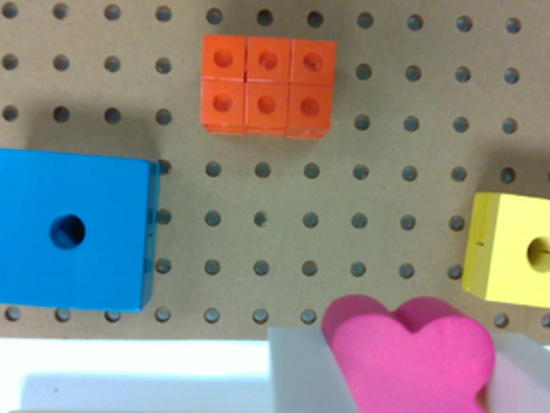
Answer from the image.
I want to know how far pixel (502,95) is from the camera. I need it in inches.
10.8
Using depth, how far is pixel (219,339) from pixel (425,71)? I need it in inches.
6.9
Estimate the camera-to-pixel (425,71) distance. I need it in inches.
10.7
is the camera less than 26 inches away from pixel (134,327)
yes
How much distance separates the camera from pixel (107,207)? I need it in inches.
9.4
